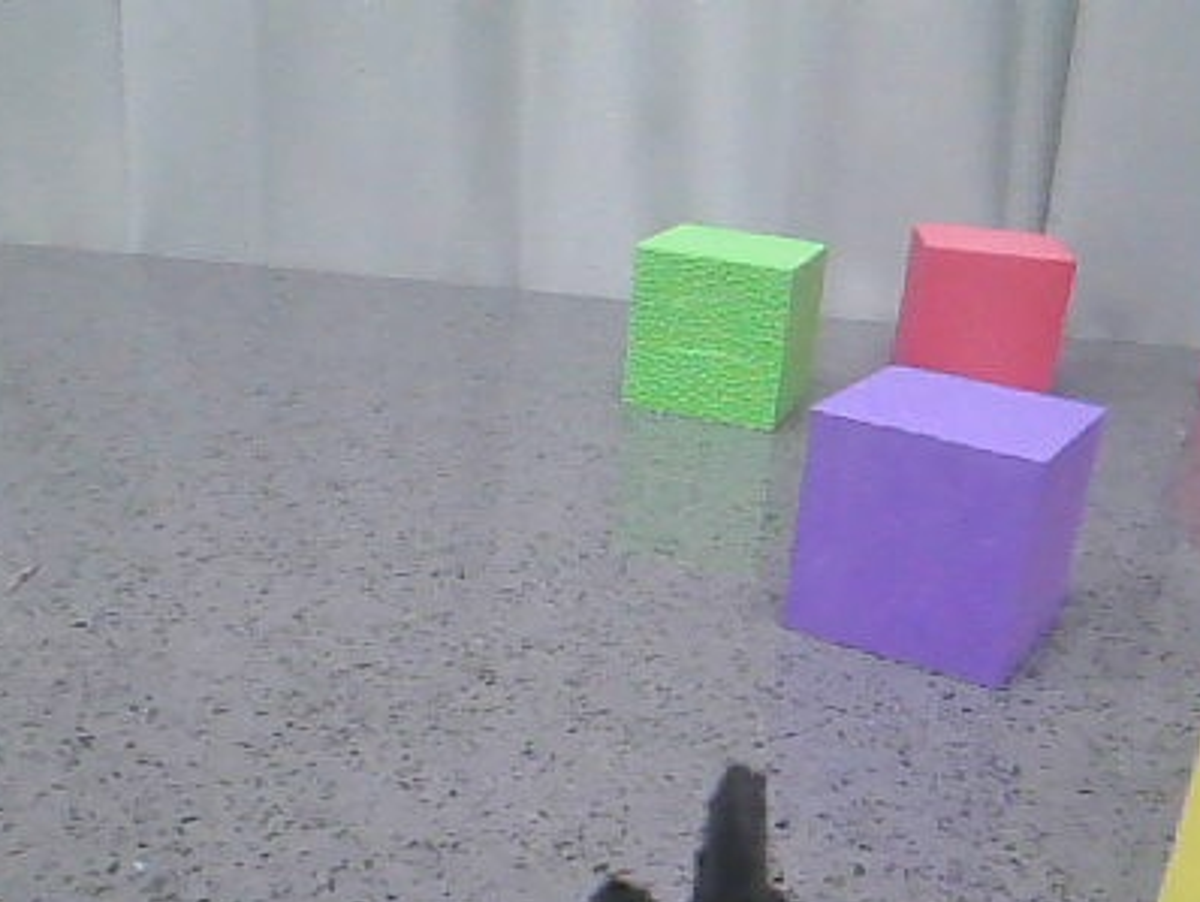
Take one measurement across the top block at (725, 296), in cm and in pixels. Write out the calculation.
Actual span ≈ 7.1 cm
Edges: (711, 416), (734, 231)
Apparent span = √((734 - 711)² + (416 - 231)²) = 186 px
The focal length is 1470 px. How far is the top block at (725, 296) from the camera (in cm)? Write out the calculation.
Distance = focal length · actual span / apparent span = 1470 · 7.1 / 186 = 56.1 cm
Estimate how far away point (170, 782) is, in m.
0.29
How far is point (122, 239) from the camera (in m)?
0.72
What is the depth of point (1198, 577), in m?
0.45
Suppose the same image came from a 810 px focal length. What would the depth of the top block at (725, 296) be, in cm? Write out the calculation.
Distance = focal length · actual span / apparent span = 810 · 7.1 / 186 = 30.9 cm
